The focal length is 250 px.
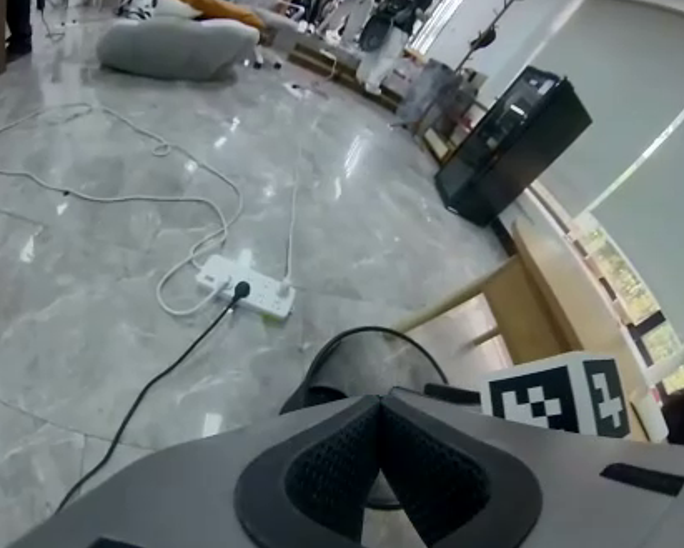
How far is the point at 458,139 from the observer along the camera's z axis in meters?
2.224

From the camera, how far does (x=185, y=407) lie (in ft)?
1.297

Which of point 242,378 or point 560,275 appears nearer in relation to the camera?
point 560,275

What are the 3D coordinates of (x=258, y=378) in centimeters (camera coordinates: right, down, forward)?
(-17.2, 21.2, 48.6)

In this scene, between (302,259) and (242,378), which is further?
(302,259)

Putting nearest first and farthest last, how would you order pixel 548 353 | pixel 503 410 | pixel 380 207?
pixel 503 410, pixel 548 353, pixel 380 207

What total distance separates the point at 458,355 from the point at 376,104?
2924mm

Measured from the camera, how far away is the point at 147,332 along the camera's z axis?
1.435ft

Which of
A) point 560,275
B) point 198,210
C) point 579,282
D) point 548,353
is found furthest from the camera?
point 198,210

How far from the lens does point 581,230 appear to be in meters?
1.233

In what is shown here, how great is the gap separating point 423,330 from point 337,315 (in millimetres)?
304

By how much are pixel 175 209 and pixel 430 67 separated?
2924mm

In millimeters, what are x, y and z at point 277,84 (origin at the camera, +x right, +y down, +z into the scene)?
(-507, -1380, 1581)

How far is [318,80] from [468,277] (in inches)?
92.42

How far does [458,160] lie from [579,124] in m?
0.808

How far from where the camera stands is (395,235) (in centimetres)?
102.6

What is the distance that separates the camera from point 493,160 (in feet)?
4.041

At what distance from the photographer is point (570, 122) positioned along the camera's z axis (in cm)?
95.4

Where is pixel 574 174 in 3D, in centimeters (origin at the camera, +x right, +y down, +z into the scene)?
(166.5, -73.8, 130.0)

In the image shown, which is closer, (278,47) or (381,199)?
(381,199)

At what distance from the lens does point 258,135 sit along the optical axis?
3.401 ft

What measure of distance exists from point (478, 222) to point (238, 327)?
1644 millimetres

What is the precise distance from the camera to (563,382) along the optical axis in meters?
0.097
